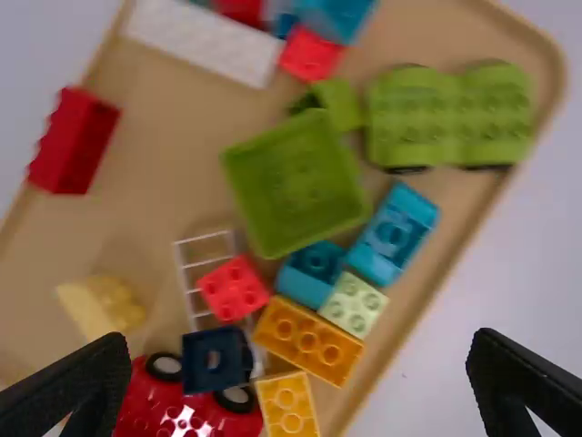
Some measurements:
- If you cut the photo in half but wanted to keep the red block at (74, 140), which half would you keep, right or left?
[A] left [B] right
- A
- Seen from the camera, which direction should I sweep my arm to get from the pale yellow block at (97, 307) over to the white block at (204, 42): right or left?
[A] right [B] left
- A
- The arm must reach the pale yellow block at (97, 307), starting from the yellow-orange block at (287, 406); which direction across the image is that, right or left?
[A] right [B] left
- B
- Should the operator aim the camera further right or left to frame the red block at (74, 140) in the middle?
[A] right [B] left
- B
